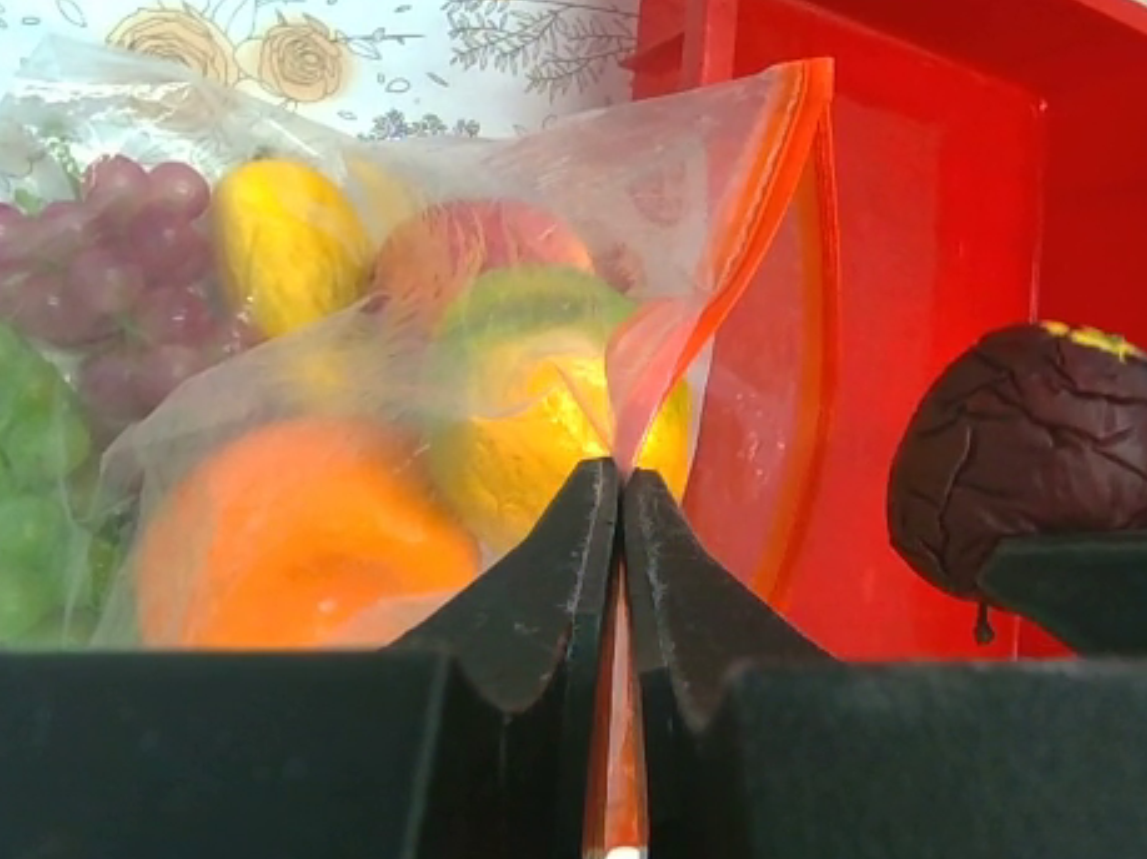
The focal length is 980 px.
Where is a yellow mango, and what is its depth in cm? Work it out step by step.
Position in the image: (286, 240)
Endpoints: (217, 264), (359, 217)
Size in the image = sqrt((359 - 217)^2 + (264 - 217)^2) = 150 px
True size ≈ 4.2 cm
Depth = focal length * true size / size in the image = 980 * 4.2 / 150 = 27.4 cm
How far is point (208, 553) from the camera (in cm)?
23.0
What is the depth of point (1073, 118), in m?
0.506
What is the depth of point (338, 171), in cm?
31.2
